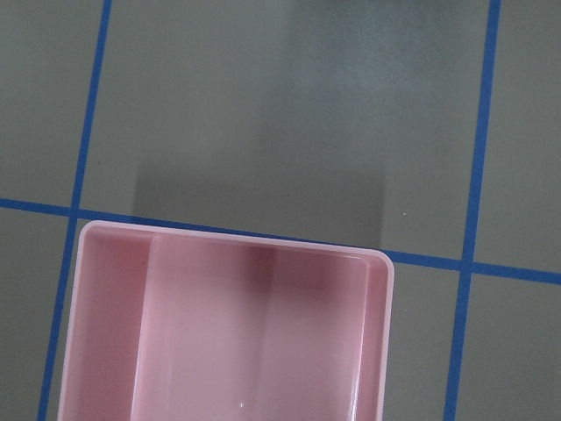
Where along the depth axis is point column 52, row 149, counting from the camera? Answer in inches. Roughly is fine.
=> about 18 in
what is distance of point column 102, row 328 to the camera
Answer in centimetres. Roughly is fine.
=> about 36 cm
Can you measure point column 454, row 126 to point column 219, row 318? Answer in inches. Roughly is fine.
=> about 12 in
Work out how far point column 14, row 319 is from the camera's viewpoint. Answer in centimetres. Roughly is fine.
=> about 44 cm
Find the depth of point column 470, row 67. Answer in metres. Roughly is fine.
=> about 0.39 m
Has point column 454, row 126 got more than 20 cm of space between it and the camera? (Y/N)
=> Y
